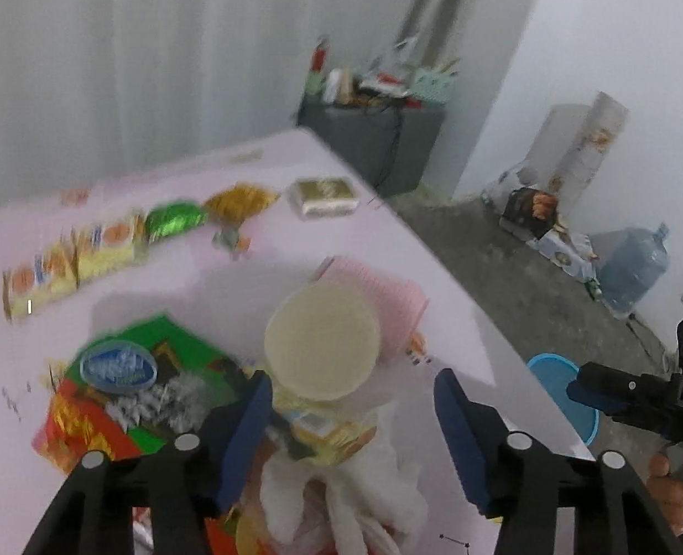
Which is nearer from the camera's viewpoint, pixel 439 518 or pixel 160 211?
pixel 439 518

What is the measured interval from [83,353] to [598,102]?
1.742 m

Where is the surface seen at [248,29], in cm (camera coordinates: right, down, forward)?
(-25.4, -66.4, 70.6)

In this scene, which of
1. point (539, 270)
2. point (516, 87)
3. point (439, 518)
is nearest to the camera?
point (439, 518)

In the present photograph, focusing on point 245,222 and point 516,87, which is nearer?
point 245,222

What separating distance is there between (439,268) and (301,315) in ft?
0.834

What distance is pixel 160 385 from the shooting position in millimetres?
195

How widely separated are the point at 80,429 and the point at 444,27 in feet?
5.268

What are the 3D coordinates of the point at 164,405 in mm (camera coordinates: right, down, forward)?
(-111, 78, 179)

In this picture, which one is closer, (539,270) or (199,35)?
(199,35)

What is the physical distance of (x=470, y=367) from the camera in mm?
318

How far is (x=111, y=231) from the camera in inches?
12.68

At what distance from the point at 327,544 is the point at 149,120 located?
0.997m

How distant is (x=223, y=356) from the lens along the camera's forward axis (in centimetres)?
23.9

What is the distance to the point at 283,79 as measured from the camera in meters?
0.883

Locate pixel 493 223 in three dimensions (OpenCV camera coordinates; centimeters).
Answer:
(69.0, -25.2, 143.5)

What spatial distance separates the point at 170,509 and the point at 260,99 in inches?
41.26

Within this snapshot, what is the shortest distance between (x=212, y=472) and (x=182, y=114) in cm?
98.7

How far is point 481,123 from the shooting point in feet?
3.905

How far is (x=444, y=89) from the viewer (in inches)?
44.78

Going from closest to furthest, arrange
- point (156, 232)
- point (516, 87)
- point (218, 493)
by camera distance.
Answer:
point (218, 493)
point (156, 232)
point (516, 87)

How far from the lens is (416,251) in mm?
428

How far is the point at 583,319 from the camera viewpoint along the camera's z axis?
3.719ft
